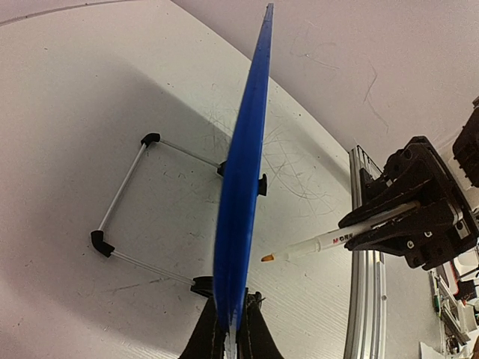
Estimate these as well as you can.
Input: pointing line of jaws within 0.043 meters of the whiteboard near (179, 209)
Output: no
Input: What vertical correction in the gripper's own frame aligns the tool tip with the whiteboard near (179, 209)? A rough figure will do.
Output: down by 6 centimeters
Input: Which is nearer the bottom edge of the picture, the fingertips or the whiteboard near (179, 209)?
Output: the fingertips
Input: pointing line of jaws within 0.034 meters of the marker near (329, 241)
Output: no
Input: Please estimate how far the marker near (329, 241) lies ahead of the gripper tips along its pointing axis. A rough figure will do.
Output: 5 centimeters
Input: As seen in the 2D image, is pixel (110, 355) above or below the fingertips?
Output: below
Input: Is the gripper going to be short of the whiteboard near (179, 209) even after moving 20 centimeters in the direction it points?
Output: no
